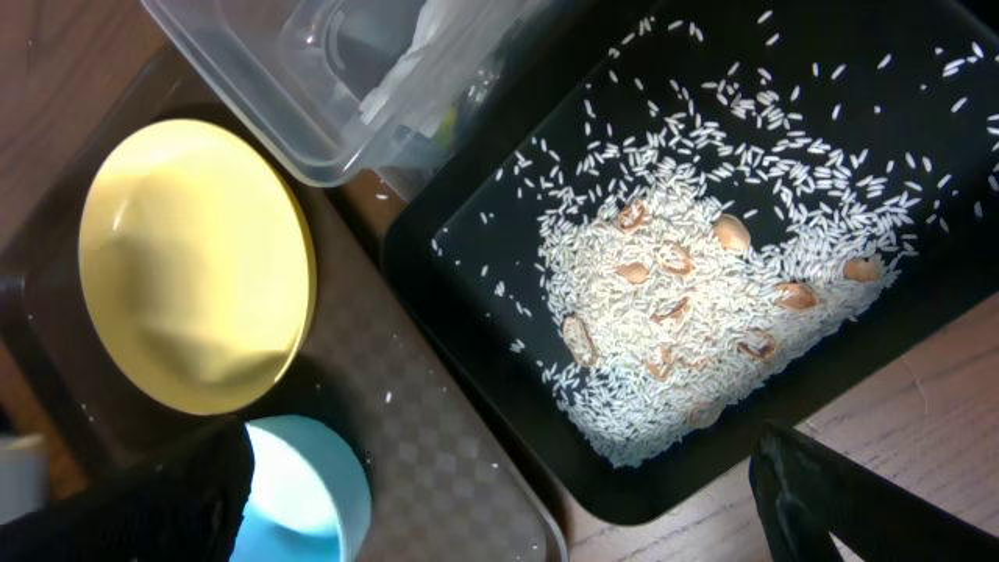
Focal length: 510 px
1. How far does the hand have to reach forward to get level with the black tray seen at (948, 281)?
I'd say 0.122 meters.
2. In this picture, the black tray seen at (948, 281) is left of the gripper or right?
Right, as far as I can tell.
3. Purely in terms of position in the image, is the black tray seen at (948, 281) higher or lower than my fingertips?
In the image, the black tray seen at (948, 281) appears higher than the fingertips.
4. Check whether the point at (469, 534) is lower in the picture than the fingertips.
Yes.
